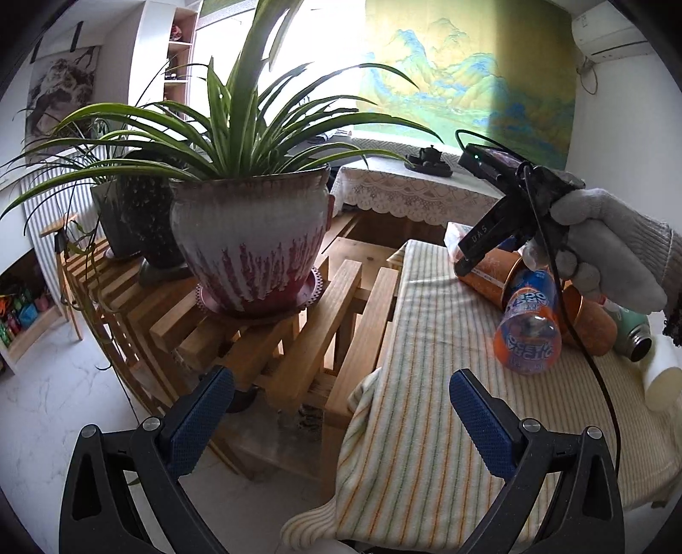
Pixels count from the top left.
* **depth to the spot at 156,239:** 0.28 m
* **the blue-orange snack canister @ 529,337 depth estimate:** 0.18 m
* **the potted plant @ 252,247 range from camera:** 0.19 m
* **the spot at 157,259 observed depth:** 0.30 m
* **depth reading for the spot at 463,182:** 1.04 m
